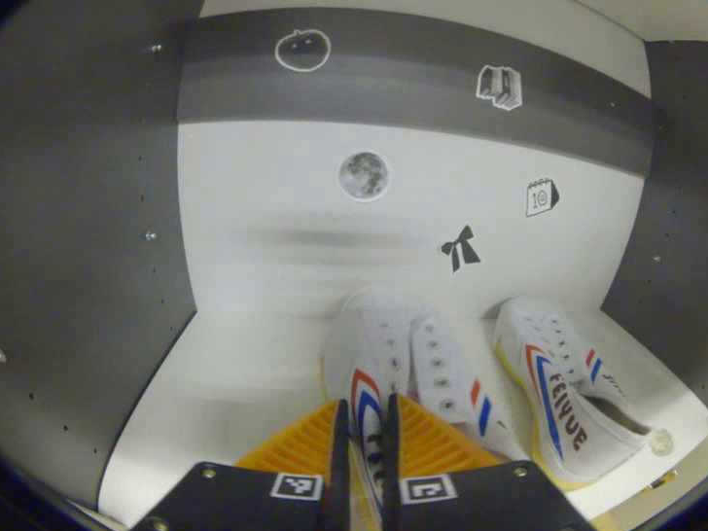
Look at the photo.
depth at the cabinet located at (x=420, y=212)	274mm
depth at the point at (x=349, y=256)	294mm
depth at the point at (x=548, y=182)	260mm
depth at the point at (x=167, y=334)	247mm
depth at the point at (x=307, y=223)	275mm
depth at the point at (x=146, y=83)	150mm
